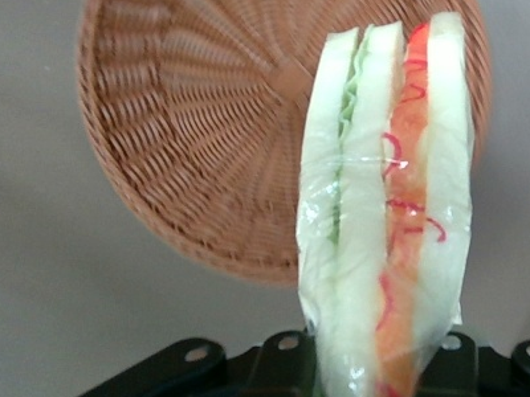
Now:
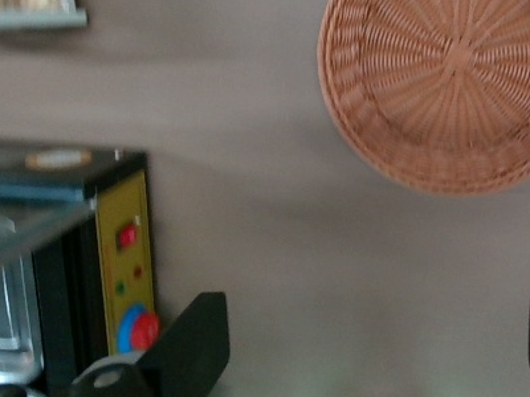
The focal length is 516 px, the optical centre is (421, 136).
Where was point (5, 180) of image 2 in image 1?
out of view
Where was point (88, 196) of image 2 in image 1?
out of view
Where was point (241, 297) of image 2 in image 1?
out of view
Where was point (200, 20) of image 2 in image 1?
out of view
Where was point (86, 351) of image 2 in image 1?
out of view
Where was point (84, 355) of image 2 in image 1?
out of view
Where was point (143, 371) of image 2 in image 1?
on the gripper
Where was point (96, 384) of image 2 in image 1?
on the gripper
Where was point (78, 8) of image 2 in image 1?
out of view
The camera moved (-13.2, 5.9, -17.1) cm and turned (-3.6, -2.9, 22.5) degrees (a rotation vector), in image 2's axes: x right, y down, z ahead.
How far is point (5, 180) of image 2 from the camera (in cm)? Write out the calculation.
In image 1: out of view, so can't triangulate
Estimated depth ≈ 50.4 cm
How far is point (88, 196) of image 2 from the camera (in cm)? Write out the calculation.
In image 1: out of view, so can't triangulate
Estimated depth ≈ 50.5 cm
